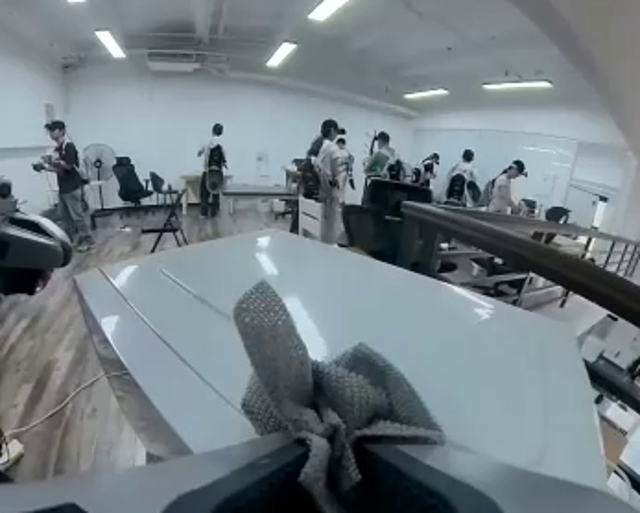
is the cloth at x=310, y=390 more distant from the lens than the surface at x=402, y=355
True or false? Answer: False.
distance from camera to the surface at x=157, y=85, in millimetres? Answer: ~4786 mm.
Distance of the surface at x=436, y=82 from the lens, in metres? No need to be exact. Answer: ~5.37 m.
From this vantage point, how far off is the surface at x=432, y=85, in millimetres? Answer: ~5466 mm.
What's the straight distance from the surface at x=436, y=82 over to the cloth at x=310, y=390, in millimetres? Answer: ~7000 mm.
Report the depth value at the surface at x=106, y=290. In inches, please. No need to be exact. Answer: ~9 in.
